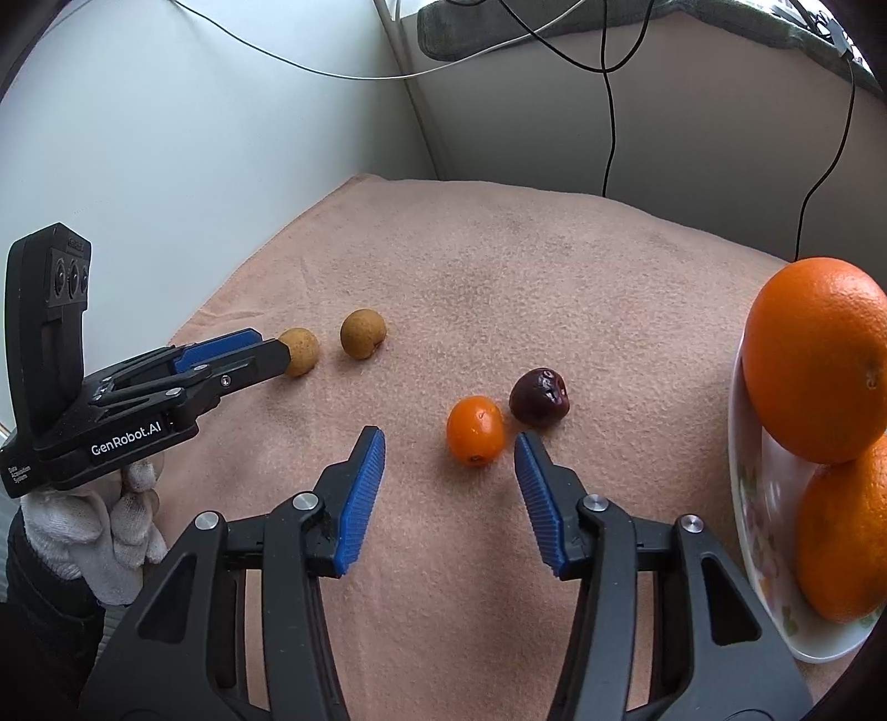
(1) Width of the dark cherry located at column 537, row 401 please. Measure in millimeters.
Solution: About 24mm.
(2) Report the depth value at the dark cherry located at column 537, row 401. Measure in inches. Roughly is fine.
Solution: About 5in.
